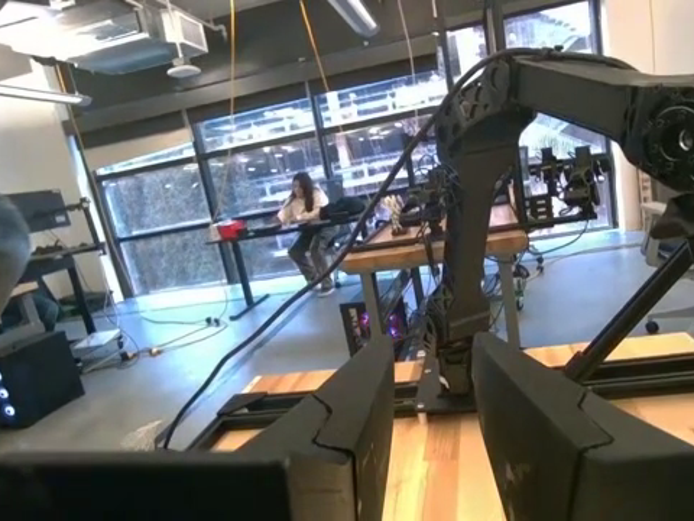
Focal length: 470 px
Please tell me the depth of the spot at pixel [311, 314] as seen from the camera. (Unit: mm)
It's about 4210 millimetres away.
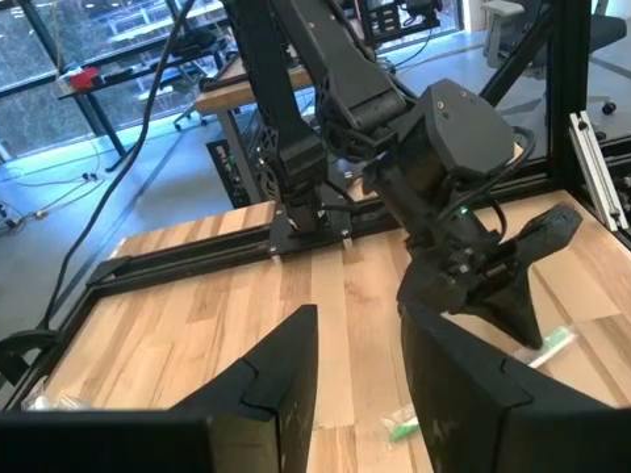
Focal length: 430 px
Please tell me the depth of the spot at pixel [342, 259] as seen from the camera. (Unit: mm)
It's about 588 millimetres away.
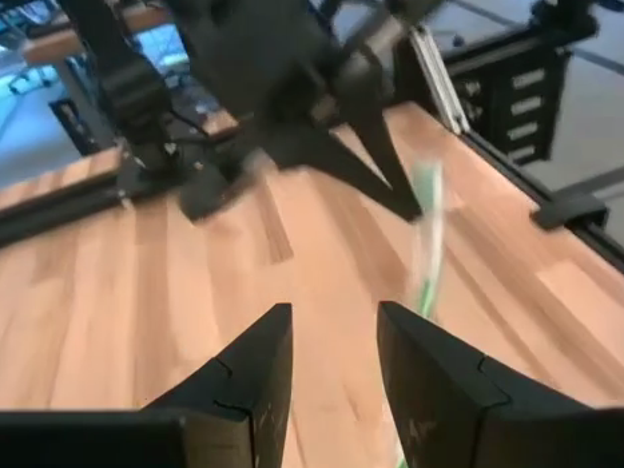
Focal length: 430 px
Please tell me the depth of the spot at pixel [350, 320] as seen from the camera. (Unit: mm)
It's about 361 millimetres away.
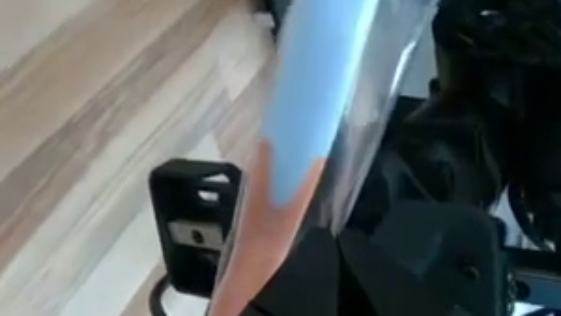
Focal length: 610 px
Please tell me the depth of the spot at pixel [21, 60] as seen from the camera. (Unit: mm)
It's about 283 millimetres away.
